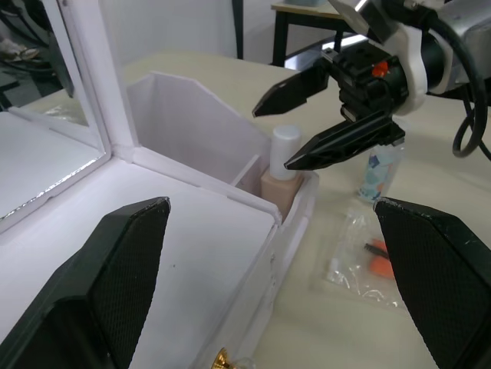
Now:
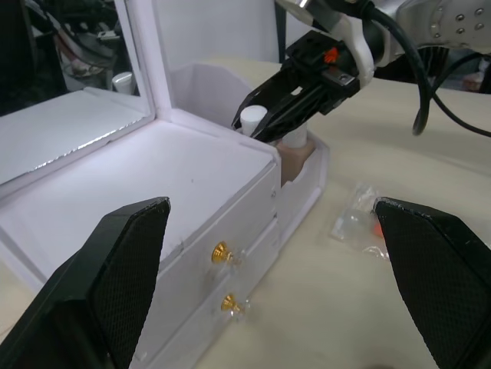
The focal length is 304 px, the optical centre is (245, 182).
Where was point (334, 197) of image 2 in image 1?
[322, 227]
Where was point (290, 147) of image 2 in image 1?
[278, 180]
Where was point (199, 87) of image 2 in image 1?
[162, 103]
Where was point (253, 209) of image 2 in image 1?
[253, 287]
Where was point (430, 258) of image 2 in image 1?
on the gripper
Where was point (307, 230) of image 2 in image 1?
[298, 272]
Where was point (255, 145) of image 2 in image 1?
[249, 200]
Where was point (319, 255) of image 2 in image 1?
[316, 305]
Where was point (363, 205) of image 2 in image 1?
[357, 238]
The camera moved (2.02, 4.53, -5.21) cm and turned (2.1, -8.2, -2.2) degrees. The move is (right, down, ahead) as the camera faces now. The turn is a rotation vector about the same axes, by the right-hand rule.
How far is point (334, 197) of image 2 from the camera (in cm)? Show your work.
Same point in image 1: (322, 227)
Lens distortion: small
Corrected for the turn = (322, 227) rotated by (-2.1, 8.2, 2.2) degrees = (369, 245)
Parallax in y = 245 − 197 = 48 px
Pixels from centre = 245 − 182 = 63 px
Depth = (focal length × move down − pixels from centre × move ahead) / parallax = (304 × 4.53 − 63 × (-5.21)) / 48 = (1377.12 − (-328.23)) / 48 = 1705.35 / 48 = 35.5 cm
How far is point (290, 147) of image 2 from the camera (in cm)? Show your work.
Same point in image 1: (278, 180)
Lens distortion: small
Corrected for the turn = (278, 180) rotated by (-2.1, 8.2, 2.2) degrees = (323, 193)
Parallax in y = 193 − 147 = 46 px
Pixels from centre = 193 − 182 = 11 px
Depth = (focal length × move down − pixels from centre × move ahead) / parallax = (304 × 4.53 − 11 × (-5.21)) / 46 = (1377.12 − (-57.31)) / 46 = 1434.43 / 46 = 31.2 cm
